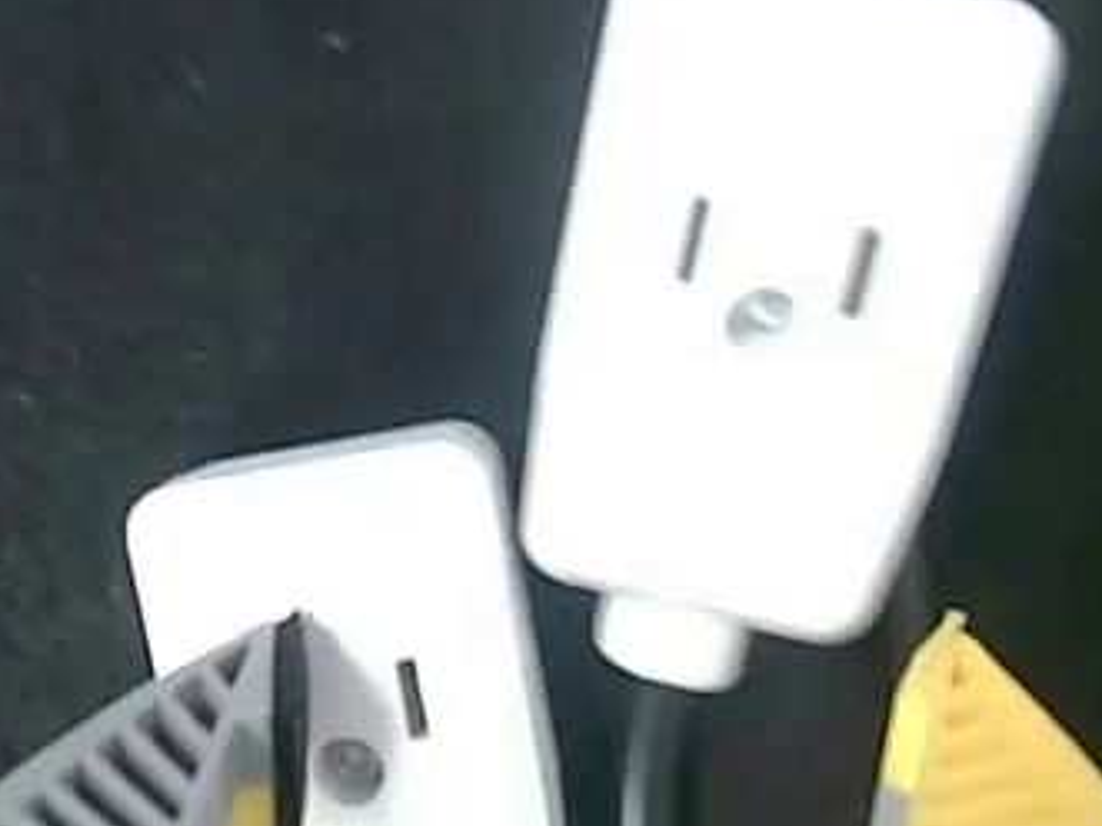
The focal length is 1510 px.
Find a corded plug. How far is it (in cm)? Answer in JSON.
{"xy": [810, 144], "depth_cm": 8.9}
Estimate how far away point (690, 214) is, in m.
0.09
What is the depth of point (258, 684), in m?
0.10
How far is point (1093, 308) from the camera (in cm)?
11.5
